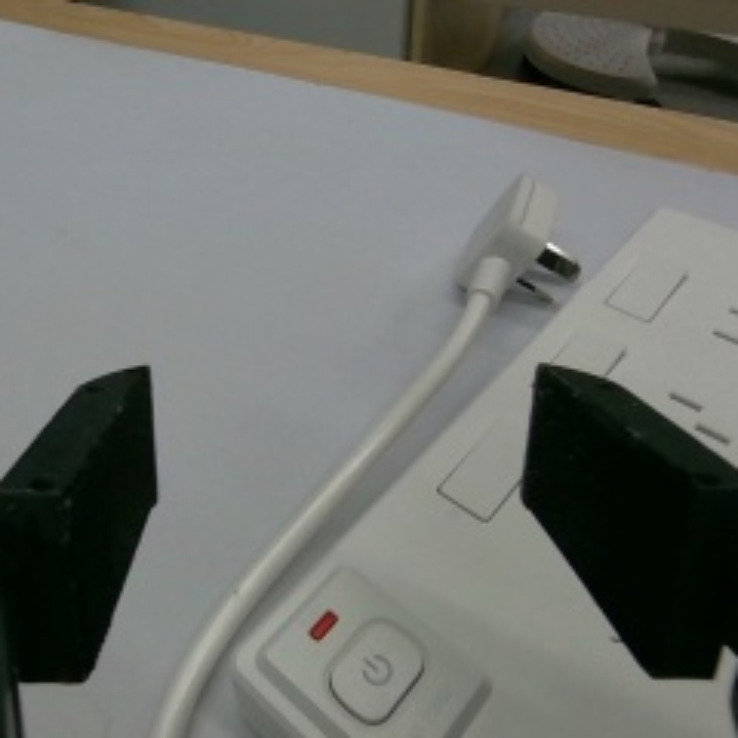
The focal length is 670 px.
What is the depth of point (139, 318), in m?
0.24
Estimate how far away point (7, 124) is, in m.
0.36
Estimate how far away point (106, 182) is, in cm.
31.2
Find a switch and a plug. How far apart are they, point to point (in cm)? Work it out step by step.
Switch: pixel (376, 674), depth ≈ 12.8 cm
Plug: pixel (521, 226), depth ≈ 21.3 cm
Gap across the image ≈ 11.9 cm
Depth gap = 21.3 − 12.8 = 8.5 cm
Total distance = √(gap across the image² + depth gap²) = √(11.9² + 8.5²) = 14.6 cm
